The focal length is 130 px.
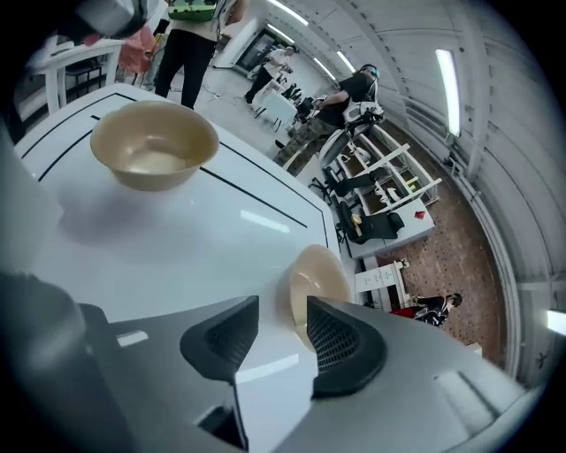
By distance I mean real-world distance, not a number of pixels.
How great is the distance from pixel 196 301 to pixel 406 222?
251.6cm

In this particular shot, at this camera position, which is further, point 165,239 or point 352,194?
point 352,194

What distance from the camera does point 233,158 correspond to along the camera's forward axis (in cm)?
19.4

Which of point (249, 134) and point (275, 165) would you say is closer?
point (275, 165)

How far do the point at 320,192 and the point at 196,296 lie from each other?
2.70 metres

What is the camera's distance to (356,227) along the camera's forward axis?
174.4 centimetres

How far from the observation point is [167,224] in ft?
0.32

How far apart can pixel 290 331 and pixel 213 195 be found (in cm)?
18.2

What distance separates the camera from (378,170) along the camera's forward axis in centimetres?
254.3

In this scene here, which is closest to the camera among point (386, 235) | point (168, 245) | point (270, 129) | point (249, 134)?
point (168, 245)

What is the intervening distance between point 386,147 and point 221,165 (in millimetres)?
3971

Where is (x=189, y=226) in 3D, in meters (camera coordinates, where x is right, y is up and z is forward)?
(-0.089, 0.004, 0.113)

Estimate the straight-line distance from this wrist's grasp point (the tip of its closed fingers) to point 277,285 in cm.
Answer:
4.5

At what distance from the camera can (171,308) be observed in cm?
7.6

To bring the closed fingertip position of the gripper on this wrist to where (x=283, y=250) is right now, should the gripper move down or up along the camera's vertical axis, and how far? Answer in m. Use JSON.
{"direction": "up", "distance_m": 0.025}

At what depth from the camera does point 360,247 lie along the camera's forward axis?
2173mm

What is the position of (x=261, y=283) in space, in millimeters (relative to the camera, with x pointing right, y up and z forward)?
(-24, -58, 138)

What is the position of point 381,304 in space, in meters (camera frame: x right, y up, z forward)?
(1.766, -1.341, 1.892)

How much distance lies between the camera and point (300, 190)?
0.952 ft

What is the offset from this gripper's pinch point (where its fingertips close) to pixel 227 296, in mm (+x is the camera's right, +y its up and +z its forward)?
(-44, -8, 3)

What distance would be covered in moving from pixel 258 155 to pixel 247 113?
3.00 m

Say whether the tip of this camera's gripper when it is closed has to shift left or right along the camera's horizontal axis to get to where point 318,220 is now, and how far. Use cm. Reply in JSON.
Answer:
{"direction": "right", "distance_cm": 8.5}

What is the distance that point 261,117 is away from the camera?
250.0 centimetres

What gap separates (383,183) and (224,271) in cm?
348.3

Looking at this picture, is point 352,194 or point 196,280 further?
point 352,194

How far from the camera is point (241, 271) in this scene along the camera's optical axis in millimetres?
130

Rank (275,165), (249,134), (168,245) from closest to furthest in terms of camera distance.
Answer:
(168,245) < (275,165) < (249,134)
